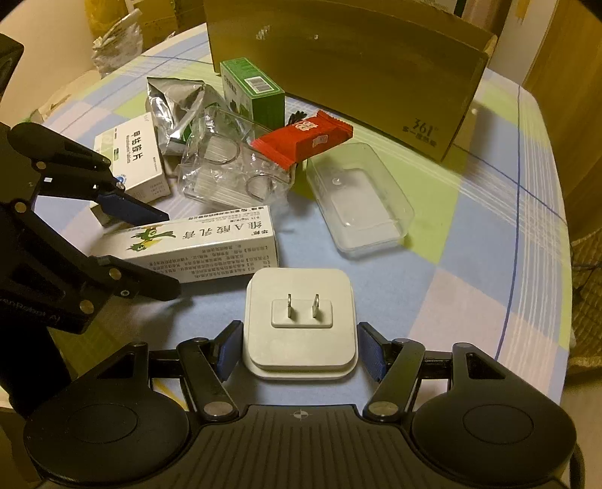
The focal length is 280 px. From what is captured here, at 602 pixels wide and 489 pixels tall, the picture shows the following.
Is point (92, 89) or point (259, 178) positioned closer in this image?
point (259, 178)

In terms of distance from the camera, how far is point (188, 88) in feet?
0.749

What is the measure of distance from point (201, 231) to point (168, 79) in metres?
0.226

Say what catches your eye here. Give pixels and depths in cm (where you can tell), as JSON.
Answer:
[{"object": "cardboard box", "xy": [349, 67], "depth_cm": 22.1}, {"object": "clear plastic tray", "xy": [359, 203]}, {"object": "white plug adapter", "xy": [298, 323], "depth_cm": 12.6}, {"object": "checked tablecloth", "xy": [489, 245], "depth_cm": 20.6}, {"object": "red candy wrapper", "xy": [304, 137], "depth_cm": 17.7}]

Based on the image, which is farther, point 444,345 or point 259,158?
point 259,158

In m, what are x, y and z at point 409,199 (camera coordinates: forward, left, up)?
(0.224, -0.094, 0.052)

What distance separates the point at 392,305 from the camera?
17.9 centimetres

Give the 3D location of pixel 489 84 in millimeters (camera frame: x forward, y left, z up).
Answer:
(382, -377, 349)

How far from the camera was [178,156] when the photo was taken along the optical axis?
8.39 inches

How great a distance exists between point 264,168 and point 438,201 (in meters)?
0.153

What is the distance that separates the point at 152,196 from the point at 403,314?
0.214 meters

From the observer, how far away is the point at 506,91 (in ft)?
1.253

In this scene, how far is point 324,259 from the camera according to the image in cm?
19.4

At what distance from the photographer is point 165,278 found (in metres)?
0.148

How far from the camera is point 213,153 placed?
18.1 centimetres

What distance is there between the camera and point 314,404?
0.142 metres

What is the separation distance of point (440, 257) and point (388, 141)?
13.5 cm

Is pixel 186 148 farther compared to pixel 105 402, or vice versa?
pixel 186 148
